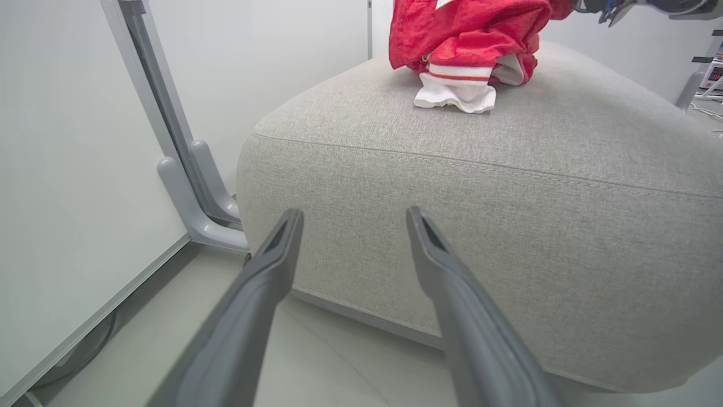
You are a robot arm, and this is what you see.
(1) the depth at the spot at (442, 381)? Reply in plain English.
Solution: 39.5cm or so.
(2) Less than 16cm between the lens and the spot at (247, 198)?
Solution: No.
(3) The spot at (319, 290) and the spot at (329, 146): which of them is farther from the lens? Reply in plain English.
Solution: The spot at (319, 290) sits farther back.
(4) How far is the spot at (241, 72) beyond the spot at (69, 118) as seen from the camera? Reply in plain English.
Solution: 28.4cm farther.
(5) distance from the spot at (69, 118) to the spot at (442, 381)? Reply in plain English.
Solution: Around 64.0cm, point to point.
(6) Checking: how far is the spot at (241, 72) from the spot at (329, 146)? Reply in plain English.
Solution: ~48.6cm
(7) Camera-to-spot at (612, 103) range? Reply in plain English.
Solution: Its depth is about 27.2cm.
